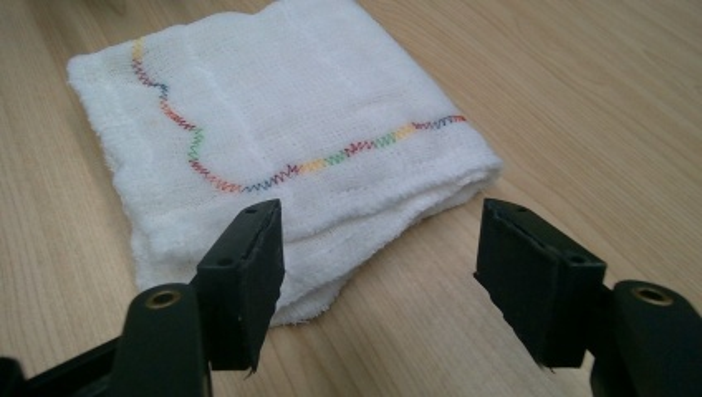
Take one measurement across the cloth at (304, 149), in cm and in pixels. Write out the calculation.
Actual size ≈ 14.1 cm
Edge pixels: (126, 209), (450, 101)
Size in the image = √((450 - 126)² + (209 - 101)²) = 342 px
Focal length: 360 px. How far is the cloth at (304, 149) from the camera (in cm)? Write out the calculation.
Distance from the camera = focal length · actual size / size in the image = 360 · 14.1 / 342 = 14.8 cm
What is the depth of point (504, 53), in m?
0.232
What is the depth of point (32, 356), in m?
0.120
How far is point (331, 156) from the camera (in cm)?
14.6
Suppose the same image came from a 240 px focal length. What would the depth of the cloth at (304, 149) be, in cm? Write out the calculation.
Distance from the camera = focal length · actual size / size in the image = 240 · 14.1 / 342 = 9.9 cm
